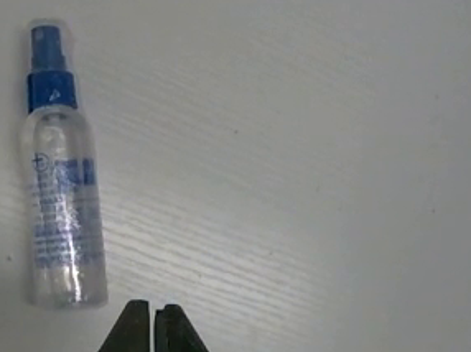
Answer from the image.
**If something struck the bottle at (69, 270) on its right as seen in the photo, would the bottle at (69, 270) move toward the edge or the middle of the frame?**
the edge

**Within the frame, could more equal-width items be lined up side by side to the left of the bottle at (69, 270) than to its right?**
no

